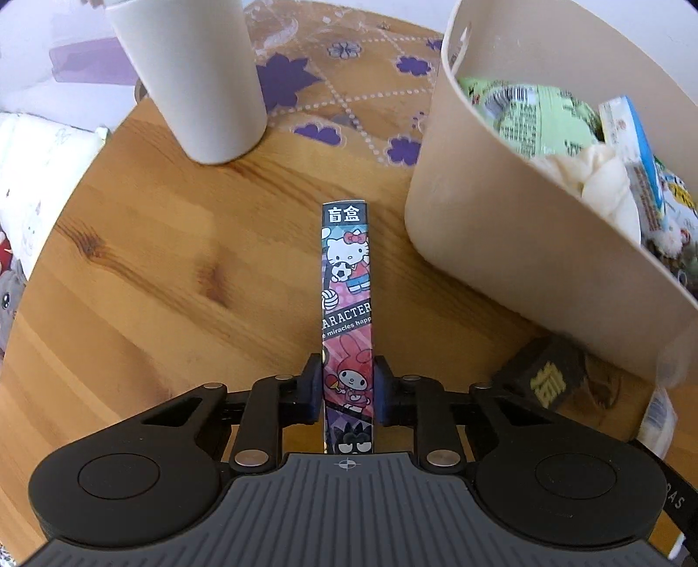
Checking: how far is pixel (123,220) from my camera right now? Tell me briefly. 178 millimetres.
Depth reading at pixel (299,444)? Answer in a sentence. Pixel (299,444) sits about 154 millimetres away.
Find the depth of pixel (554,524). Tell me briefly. Roughly 37 millimetres from the viewpoint.
